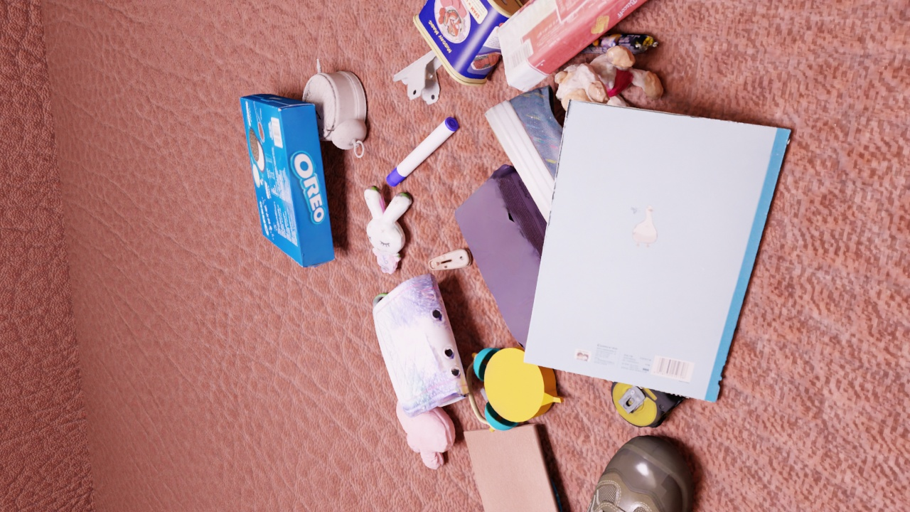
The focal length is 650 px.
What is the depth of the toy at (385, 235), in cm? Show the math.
Edges: (402, 192), (388, 274)
Physical size ≈ 11.5 cm
Size in pixels = sqrt((402 - 388)^2 + (274 - 192)^2) = 83 px
Distance = focal length * physical size / size in pixels = 650 * 11.5 / 83 = 90.1 cm
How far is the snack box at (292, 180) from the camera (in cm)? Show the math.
Edges: (275, 95), (304, 267)
Physical size ≈ 26.9 cm
Size in pixels = sqrt((304 - 275)^2 + (267 - 95)^2) = 174 px
Distance = focal length * physical size / size in pixels = 650 * 26.9 / 174 = 100.5 cm
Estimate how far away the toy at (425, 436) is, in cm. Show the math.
Edges: (396, 403), (437, 468)
Physical size ≈ 10.5 cm
Size in pixels = sqrt((437 - 396)^2 + (468 - 403)^2) = 77 px
Distance = focal length * physical size / size in pixels = 650 * 10.5 / 77 = 88.6 cm
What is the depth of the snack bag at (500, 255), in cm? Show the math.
Edges: (457, 207), (525, 343)
Physical size ≈ 16.7 cm
Size in pixels = sqrt((525 - 457)^2 + (343 - 207)^2) = 152 px
Distance = focal length * physical size / size in pixels = 650 * 16.7 / 152 = 71.4 cm
